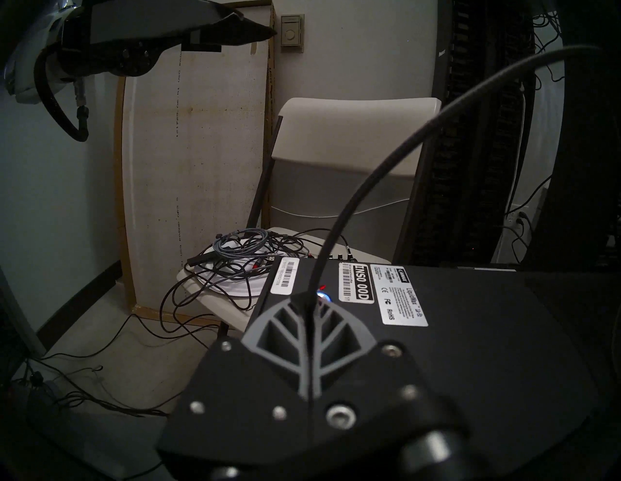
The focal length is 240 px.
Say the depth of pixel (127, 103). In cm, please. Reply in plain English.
That's 80.5 centimetres.
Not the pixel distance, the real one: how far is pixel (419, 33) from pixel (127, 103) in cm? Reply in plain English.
Approximately 114.8 centimetres.
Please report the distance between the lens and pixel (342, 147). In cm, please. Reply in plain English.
Close to 68.5 centimetres.
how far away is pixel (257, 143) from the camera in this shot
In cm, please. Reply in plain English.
81.5 centimetres, roughly.
